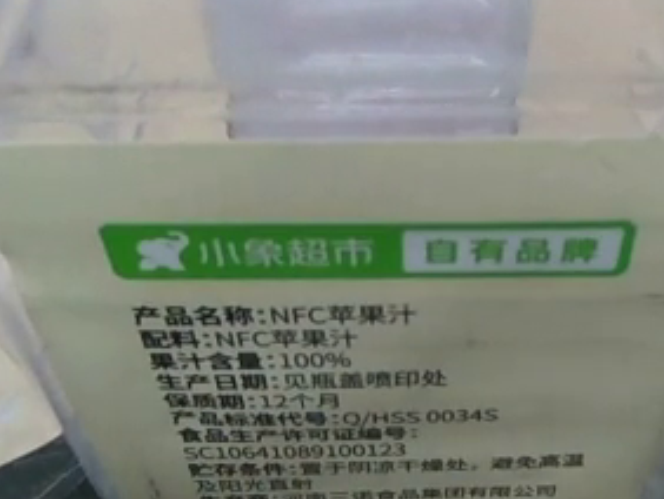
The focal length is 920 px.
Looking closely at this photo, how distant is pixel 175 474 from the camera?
3.49 inches

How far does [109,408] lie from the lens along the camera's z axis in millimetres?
80

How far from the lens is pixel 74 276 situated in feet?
0.218

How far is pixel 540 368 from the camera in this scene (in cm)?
7.4

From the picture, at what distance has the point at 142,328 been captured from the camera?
0.070 meters
